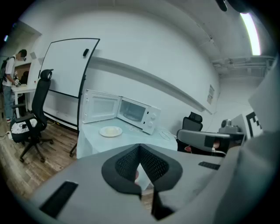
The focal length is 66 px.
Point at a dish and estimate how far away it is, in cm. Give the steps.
Location: (111, 131)
Edges: (98, 131), (122, 131)
Size in the image = 122 − 98 = 24 px
Real size ≈ 16.7 cm
Distance = focal length × real size / size in the image = 66 × 16.7 / 24 = 45.9 cm
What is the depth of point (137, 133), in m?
0.568
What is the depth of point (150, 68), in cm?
93.1
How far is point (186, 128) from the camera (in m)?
1.196
